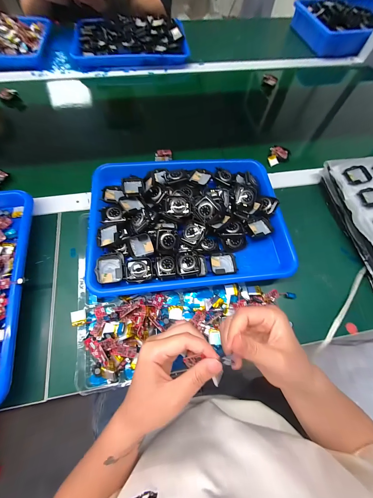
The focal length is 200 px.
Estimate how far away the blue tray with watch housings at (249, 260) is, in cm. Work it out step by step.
Edge pixels: (85, 271), (295, 249)
Physical size ≈ 37.5 cm
Apparent size = √((295 - 85)² + (271 - 249)²) = 211 px
Depth = focal length · physical size / apparent size = 200 · 37.5 / 211 = 35.5 cm
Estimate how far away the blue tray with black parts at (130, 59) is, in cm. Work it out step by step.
Edge pixels: (70, 46), (187, 41)
Physical size ≈ 34.2 cm
Apparent size = √((187 - 70)² + (46 - 41)²) = 117 px
Depth = focal length · physical size / apparent size = 200 · 34.2 / 117 = 58.5 cm
